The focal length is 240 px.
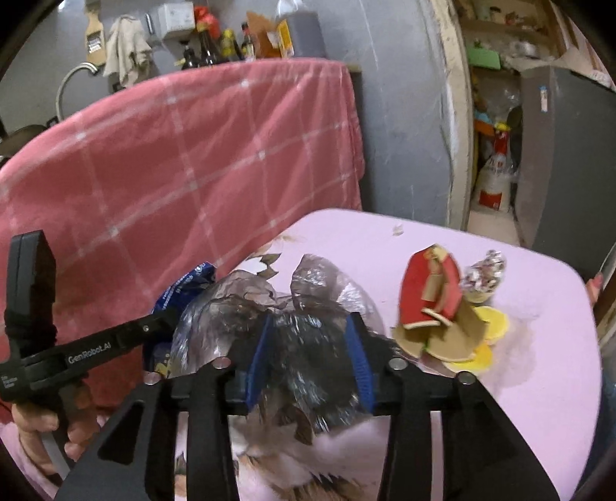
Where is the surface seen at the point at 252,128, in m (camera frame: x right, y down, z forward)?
(-0.068, -0.165, 0.268)

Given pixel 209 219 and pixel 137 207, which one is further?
pixel 209 219

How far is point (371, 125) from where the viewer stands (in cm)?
50.1

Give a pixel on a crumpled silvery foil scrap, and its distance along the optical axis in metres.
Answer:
(483, 274), 0.153 metres

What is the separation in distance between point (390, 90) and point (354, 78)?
3.70 inches

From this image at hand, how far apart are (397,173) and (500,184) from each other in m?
0.988

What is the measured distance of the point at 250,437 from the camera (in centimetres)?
12.8

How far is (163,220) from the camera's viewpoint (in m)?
0.218

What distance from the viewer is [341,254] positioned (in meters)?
0.280

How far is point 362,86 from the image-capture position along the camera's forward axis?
44.5cm

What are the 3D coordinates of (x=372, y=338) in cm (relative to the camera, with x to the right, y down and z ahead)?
(2.9, 3.5, 9.4)

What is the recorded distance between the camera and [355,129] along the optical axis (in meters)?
0.453

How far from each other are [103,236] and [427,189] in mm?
623

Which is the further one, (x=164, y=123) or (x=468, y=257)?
(x=468, y=257)

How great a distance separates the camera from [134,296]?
0.210m

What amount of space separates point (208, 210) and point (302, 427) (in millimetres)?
240

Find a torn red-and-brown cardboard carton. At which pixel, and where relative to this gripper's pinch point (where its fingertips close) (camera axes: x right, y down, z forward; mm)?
[431, 293], offset (76, -14, 0)

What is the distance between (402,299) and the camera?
0.526ft

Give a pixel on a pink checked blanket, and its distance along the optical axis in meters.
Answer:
[193, 174], 0.229 meters

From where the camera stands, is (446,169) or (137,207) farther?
(446,169)
